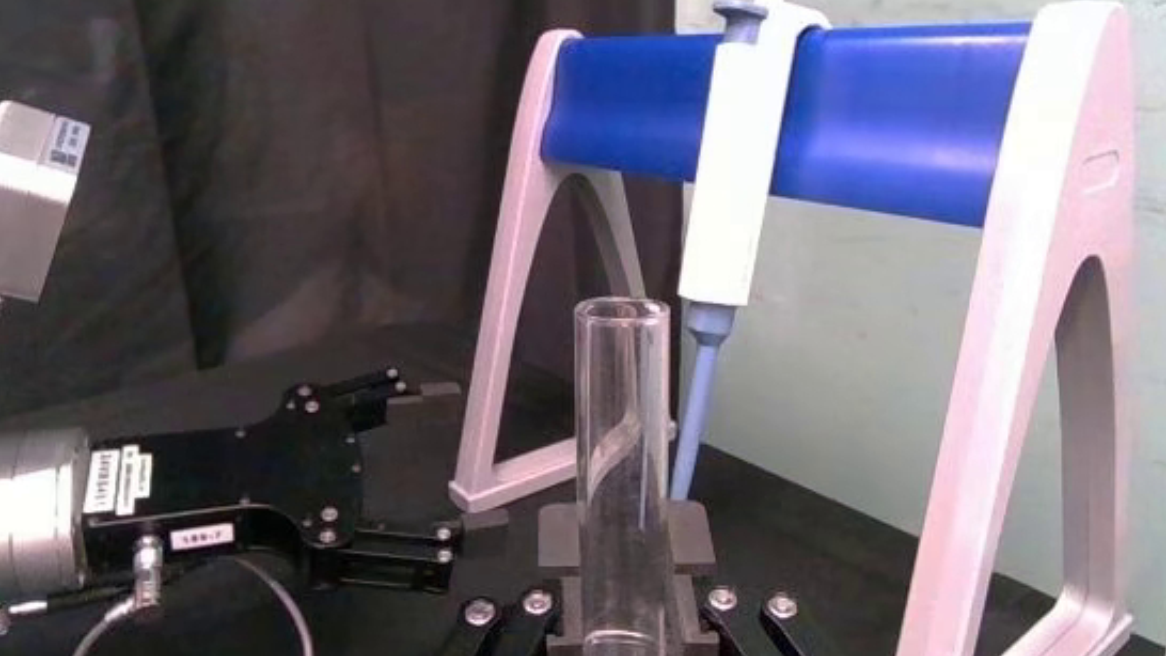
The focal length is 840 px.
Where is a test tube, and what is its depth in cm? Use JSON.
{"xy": [618, 332], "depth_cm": 13.6}
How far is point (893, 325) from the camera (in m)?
0.781
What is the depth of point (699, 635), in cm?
13.6
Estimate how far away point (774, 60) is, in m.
0.327
